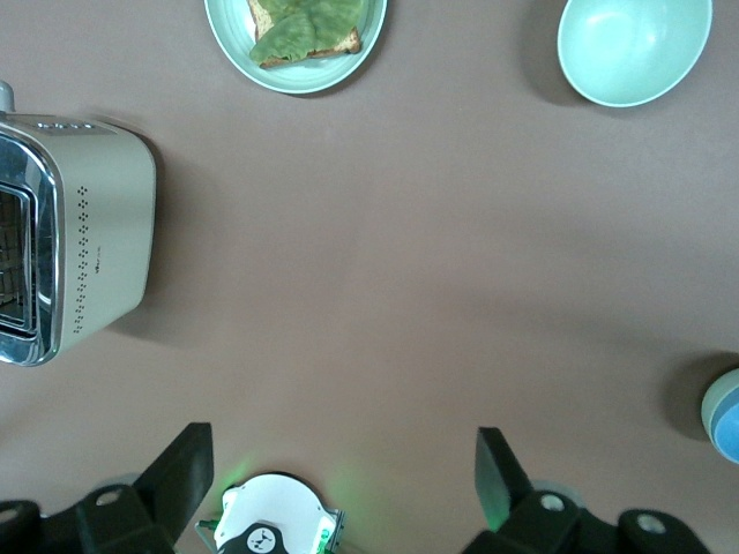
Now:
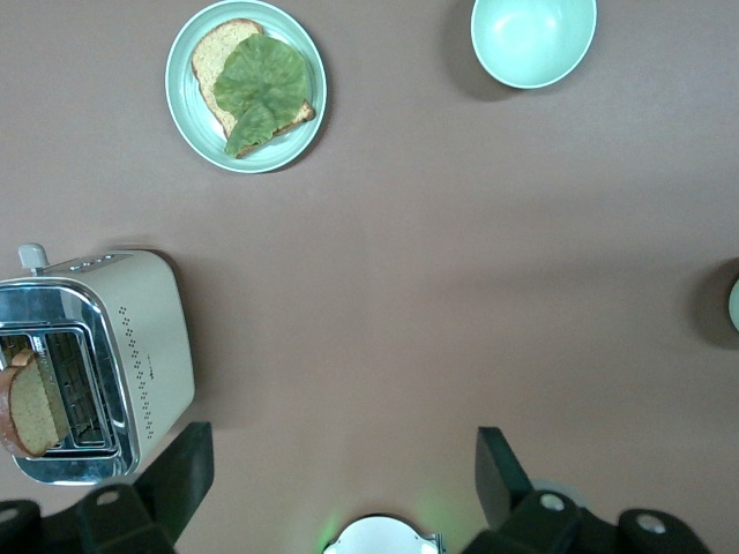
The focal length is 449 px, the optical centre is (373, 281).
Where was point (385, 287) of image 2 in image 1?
[371, 259]
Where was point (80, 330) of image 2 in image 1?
[26, 197]
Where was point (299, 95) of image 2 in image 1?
[350, 20]
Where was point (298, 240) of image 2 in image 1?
[298, 179]
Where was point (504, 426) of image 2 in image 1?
[441, 434]
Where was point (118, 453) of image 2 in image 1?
[36, 337]
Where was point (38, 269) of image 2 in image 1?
[1, 113]
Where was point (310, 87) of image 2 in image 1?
[365, 15]
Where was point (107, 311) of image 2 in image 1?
[64, 186]
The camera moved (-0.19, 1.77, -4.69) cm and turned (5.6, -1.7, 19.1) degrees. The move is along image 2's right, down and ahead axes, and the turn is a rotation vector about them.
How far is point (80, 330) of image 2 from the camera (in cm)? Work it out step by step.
Same point in image 1: (26, 197)
Lens distortion: small
With the camera's turn undone = (26, 197) rotated by (-5.6, 1.7, -19.1) degrees = (46, 355)
Parallax in x = 46 − 80 = -34 px
Pixels from centre = 46 − 373 = -327 px
Depth = (focal length × move right − pixels from centre × move ahead) ÷ parallax = (449 × (-0.19) − (-327) × (-4.69)) ÷ (-34) = (-85.31 − 1533.63) ÷ (-34) = -1618.94 ÷ (-34) = 47.6 cm
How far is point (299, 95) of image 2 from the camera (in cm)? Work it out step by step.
Same point in image 1: (350, 20)
Lens distortion: small
With the camera's turn undone = (350, 20) rotated by (-5.6, 1.7, -19.1) degrees = (291, 94)
Parallax in x = 291 − 299 = -8 px, too small to triangulate
Depth ≈ 53.3 cm
